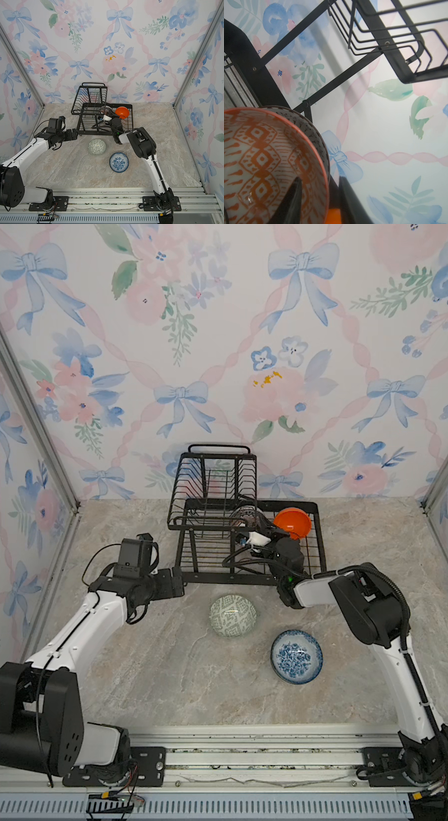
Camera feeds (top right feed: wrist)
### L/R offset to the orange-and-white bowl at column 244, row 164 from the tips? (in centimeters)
8.4cm to the left

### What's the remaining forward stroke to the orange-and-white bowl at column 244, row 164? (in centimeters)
3.3cm

